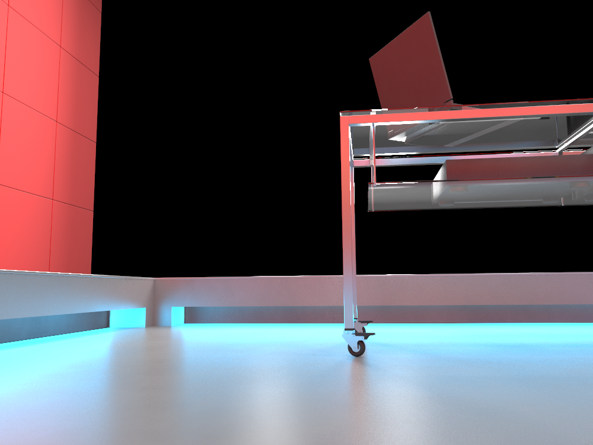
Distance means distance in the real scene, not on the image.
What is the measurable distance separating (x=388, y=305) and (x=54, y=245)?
2084mm

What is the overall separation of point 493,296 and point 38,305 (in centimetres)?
200

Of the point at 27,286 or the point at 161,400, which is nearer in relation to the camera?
the point at 161,400

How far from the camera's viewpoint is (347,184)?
148 centimetres

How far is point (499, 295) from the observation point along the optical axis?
2.56m

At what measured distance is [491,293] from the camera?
256cm

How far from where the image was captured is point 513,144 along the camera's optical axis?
186 cm

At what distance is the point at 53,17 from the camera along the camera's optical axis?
332 cm

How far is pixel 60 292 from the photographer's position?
1936mm

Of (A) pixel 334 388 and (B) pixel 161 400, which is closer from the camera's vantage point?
(B) pixel 161 400

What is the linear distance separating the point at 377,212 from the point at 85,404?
2.80 meters

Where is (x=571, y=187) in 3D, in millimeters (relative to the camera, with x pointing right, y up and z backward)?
(820, 103, -1564)

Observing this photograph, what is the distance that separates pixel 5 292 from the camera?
5.40 ft

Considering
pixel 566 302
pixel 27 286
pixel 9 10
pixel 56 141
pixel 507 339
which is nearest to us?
pixel 27 286

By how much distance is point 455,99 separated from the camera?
138 inches

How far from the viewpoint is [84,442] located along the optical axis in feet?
2.09

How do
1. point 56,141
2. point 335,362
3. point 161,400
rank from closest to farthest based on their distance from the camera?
point 161,400 < point 335,362 < point 56,141

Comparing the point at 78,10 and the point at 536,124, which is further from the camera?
the point at 78,10

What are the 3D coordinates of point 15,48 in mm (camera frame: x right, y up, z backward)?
(-1574, 974, -2949)

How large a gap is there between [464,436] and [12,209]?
2.88 metres

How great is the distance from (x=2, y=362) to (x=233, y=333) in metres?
0.99

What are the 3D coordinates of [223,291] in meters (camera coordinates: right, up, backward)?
(-0.38, -0.36, -2.74)

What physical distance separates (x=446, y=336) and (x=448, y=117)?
3.03 feet
